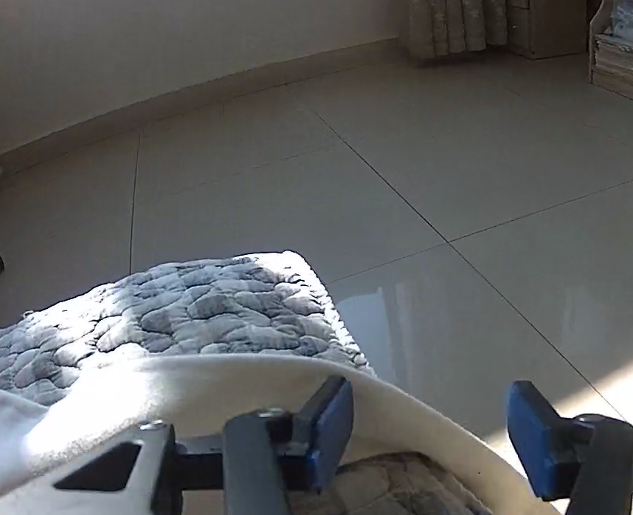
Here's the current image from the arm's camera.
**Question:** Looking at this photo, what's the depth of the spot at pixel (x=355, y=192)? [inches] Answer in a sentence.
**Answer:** From where the picture was taken, the spot at pixel (x=355, y=192) is about 49.0 inches away.

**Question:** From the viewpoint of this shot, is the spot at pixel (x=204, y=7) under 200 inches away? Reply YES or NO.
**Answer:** YES

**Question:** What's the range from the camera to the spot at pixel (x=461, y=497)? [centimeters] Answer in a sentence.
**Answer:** The spot at pixel (x=461, y=497) has a depth from the camera of 16.9 centimeters.

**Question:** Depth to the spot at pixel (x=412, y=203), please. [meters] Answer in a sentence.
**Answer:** The estimated depth of the spot at pixel (x=412, y=203) from the camera is 1.153 meters.

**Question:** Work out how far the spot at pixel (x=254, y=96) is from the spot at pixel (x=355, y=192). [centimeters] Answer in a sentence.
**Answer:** Measured point to point, the spot at pixel (x=254, y=96) and the spot at pixel (x=355, y=192) are 98.0 centimeters apart.

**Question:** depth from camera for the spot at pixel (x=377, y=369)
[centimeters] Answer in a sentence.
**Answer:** The estimated depth of the spot at pixel (x=377, y=369) from the camera is 77.8 centimeters.

